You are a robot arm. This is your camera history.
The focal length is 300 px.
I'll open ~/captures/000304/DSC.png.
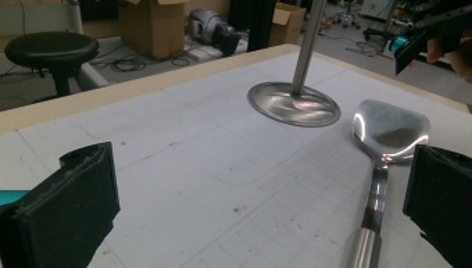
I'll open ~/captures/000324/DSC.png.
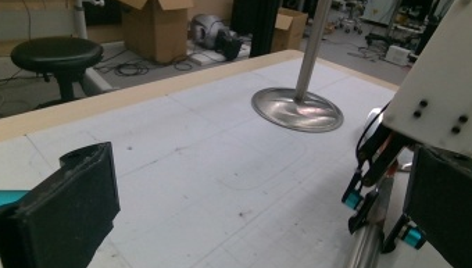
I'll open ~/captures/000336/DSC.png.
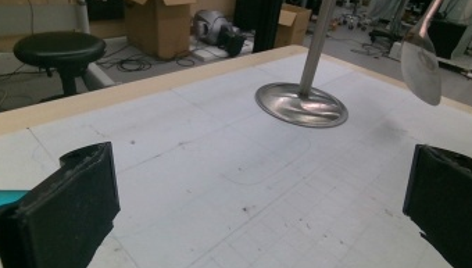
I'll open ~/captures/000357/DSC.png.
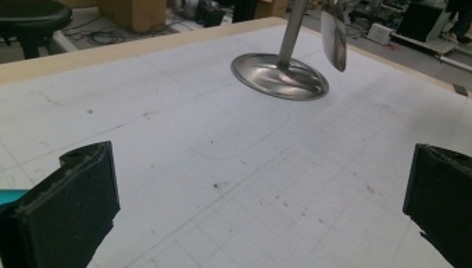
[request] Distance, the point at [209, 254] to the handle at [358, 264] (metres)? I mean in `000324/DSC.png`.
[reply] 0.119 m
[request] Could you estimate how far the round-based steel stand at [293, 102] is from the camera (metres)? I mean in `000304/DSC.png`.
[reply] 0.475 m
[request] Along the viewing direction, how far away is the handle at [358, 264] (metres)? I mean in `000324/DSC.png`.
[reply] 0.235 m
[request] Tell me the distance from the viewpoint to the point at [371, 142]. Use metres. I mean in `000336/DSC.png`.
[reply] 0.418 m
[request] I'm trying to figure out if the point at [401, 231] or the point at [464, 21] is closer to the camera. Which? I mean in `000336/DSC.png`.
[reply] the point at [401, 231]
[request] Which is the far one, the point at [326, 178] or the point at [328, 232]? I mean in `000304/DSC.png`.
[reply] the point at [326, 178]
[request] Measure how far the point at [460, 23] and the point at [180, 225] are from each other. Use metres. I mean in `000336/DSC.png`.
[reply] 3.995 m
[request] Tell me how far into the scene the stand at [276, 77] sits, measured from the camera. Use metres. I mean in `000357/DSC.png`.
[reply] 0.436 m
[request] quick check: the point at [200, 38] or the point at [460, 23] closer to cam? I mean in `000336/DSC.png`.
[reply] the point at [200, 38]
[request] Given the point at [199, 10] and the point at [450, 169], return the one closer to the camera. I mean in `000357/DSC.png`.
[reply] the point at [450, 169]
